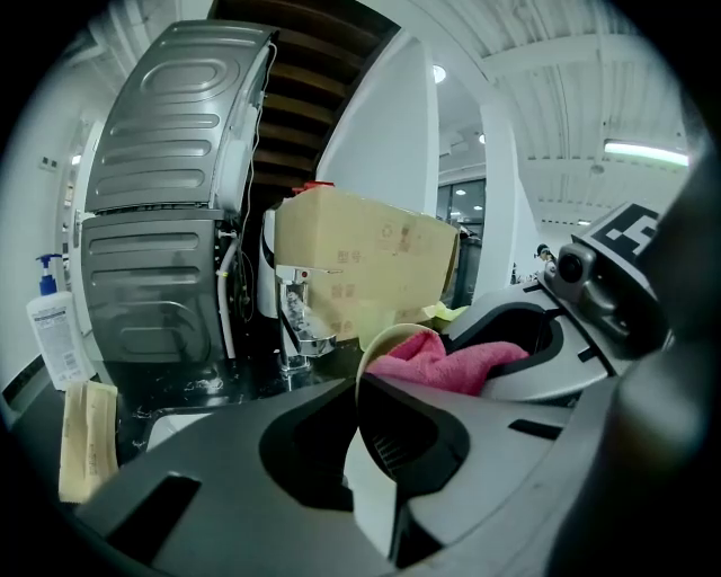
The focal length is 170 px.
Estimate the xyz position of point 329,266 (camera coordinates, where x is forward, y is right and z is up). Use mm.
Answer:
(332, -62, 43)

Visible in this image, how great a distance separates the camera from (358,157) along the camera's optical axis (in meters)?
1.14

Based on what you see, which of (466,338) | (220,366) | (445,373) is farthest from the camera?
(220,366)

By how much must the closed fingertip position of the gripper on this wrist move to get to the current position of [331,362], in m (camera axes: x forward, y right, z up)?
(0.188, -0.062, -0.084)

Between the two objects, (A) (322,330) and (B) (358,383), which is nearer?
(B) (358,383)

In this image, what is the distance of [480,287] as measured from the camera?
125.5 centimetres

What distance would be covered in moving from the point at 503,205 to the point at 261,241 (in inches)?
73.81

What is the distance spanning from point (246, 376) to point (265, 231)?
3.819 ft

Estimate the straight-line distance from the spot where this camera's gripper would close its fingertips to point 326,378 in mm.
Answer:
185

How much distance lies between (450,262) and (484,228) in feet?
3.23

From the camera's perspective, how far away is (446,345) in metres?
0.10

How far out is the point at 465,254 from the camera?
149.2cm

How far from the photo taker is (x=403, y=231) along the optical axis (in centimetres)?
41.2

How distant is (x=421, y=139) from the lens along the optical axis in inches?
26.63

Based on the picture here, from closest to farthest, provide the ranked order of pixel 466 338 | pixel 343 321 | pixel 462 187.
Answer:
1. pixel 466 338
2. pixel 343 321
3. pixel 462 187

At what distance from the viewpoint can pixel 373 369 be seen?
0.355ft

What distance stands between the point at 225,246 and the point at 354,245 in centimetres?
43.6

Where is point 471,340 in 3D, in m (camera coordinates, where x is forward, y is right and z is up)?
(0.096, 0.072, -0.034)

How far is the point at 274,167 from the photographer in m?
1.44

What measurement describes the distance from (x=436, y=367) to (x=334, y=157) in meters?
2.00

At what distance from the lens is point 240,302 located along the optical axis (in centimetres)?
67.3

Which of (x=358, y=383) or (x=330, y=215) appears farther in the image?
(x=330, y=215)

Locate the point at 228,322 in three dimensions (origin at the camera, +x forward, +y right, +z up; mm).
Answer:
(450, -417, -109)

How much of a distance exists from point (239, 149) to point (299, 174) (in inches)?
60.83

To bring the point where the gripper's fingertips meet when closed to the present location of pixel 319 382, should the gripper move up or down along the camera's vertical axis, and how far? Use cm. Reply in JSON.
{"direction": "down", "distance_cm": 9.6}

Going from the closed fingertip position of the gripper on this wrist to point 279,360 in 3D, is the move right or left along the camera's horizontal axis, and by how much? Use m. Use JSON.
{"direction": "left", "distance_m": 0.152}

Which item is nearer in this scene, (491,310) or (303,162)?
(491,310)
